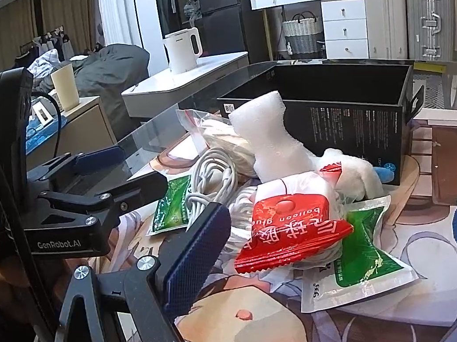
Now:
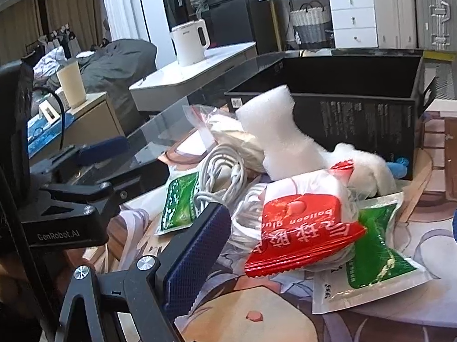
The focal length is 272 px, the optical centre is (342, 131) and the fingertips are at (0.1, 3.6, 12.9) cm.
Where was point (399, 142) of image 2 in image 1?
[386, 147]
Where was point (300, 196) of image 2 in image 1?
[289, 196]
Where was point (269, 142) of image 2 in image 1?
[260, 145]
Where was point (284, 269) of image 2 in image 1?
[274, 265]
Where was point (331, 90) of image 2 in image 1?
[321, 97]
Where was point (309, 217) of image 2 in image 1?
[298, 215]
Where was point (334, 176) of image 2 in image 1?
[323, 177]
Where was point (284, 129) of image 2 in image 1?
[275, 133]
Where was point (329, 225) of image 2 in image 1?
[317, 222]
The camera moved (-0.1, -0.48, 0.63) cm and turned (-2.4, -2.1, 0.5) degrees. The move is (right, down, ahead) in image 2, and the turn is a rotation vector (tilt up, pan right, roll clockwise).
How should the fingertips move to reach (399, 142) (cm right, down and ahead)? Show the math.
Match in image 1: (386, 147)
Lens distortion: small
Corrected for the turn = (386, 147) rotated by (2.4, 2.1, -0.5) degrees = (396, 135)
Disparity in y = 135 - 142 = -7 px, too small to triangulate
Depth: about 20.4 cm
Right of the camera = (x - centre x) * depth / focal length = (399 - 342) * 20.4 / 272 = 4.3 cm
Down from the camera = (y - centre y) * depth / focal length = (142 - 131) * 20.4 / 272 = 0.8 cm
From the fingertips = (right, down, depth) - fingertips = (4.3, 0.8, 20.4) - (0.1, 3.6, 12.9) = (4.2, -2.8, 7.5) cm
Between the fingers? no
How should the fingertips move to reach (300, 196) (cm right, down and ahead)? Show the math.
Match in image 1: (289, 196)
Lens distortion: small
Corrected for the turn = (289, 196) rotated by (2.4, 2.1, -0.5) degrees = (300, 184)
Disparity in y = 184 - 196 = -12 px
Pixels from centre = 184 - 131 = 53 px
Depth = (focal length * move down - pixels from centre * move ahead) / disparity = (272 * (-0.48) - 53 * 0.63) / (-12) = (-130.56 - 33.39) / (-12) = -163.95 / (-12) = 13.7 cm
Right of the camera: about -2.2 cm
Down from the camera: about 3.4 cm
From the fingertips = (right, down, depth) - fingertips = (-2.2, 3.4, 13.7) - (0.1, 3.6, 12.9) = (-2.3, -0.2, 0.8) cm
Between the fingers? maybe
